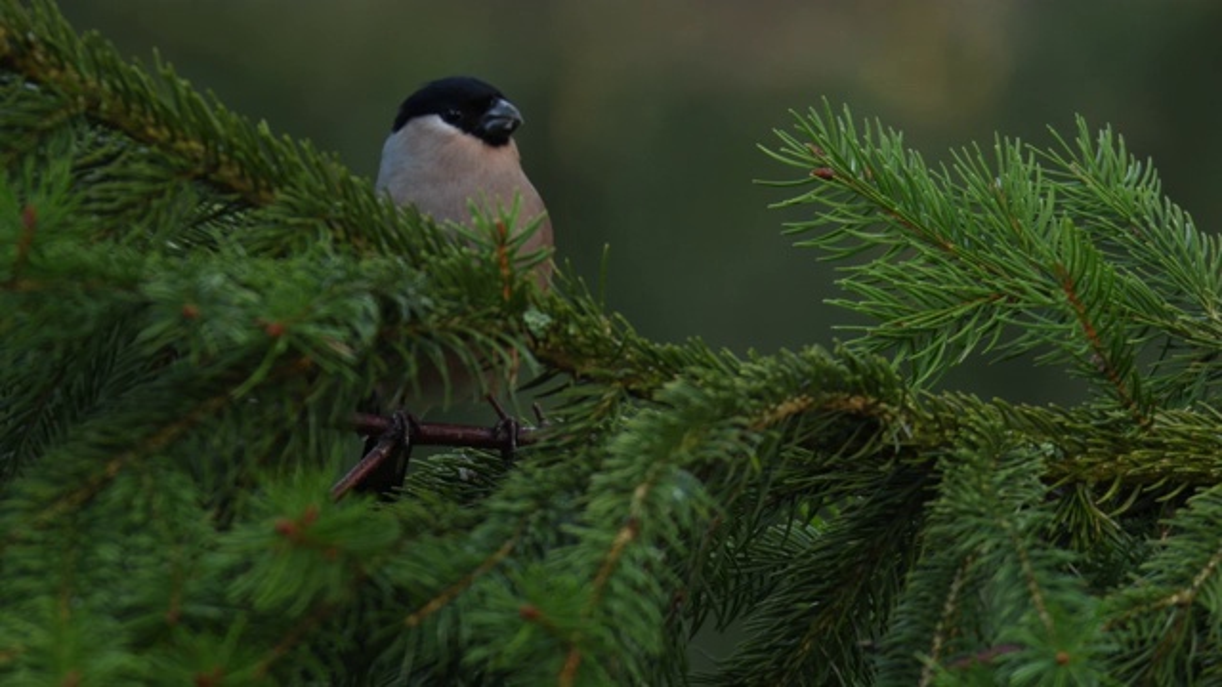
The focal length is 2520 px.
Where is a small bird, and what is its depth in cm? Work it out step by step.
Location: (443, 187)
Edges: (398, 485), (474, 81)
Apparent span = sqrt((474 - 398)**2 + (485 - 81)**2) = 411 px
True span ~ 11.5 cm
Depth = focal length * true span / apparent span = 2520 * 11.5 / 411 = 70.5 cm
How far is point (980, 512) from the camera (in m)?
0.425
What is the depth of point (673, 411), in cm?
42.4
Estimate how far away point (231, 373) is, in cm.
41.6
